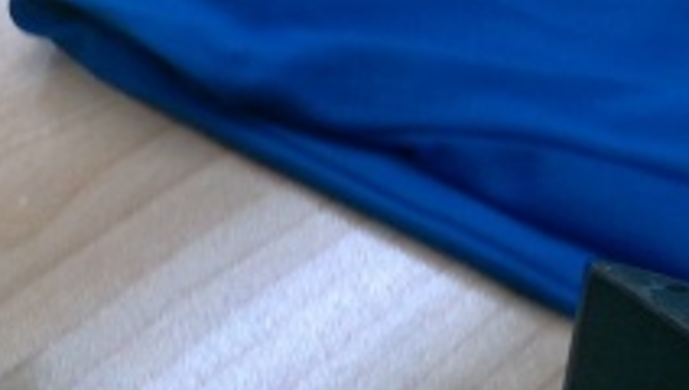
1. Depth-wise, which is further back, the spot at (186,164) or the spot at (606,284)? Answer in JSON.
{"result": "spot at (186,164)"}
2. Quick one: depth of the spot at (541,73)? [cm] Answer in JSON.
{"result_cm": 13.6}
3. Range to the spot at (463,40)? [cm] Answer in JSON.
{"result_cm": 14.6}
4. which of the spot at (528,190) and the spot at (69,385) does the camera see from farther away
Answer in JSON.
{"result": "spot at (528,190)"}
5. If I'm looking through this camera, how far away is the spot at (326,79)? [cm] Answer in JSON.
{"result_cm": 13.3}
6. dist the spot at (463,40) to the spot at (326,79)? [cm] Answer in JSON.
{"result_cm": 3.0}
